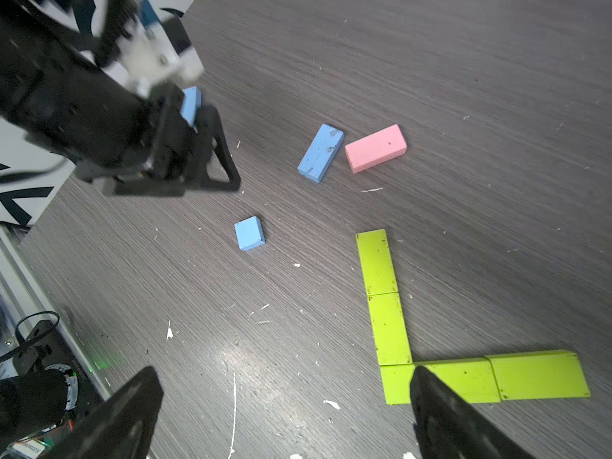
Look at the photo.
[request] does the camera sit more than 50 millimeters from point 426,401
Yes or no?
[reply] yes
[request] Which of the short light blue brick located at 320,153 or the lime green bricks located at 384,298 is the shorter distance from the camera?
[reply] the lime green bricks
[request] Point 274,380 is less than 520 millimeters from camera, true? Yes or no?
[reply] yes
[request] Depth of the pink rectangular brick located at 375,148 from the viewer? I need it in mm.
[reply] 289 millimeters
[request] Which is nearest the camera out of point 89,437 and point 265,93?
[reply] point 89,437
